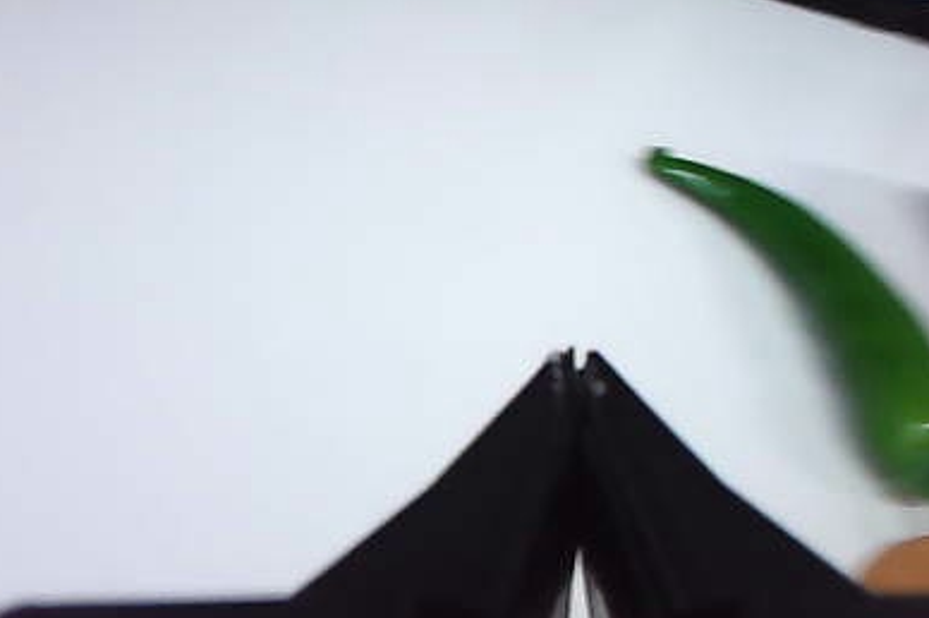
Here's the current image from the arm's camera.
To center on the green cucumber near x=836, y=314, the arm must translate right.
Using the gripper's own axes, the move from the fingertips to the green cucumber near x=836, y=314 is 8.4 cm right, 9.4 cm down and 19.5 cm forward.
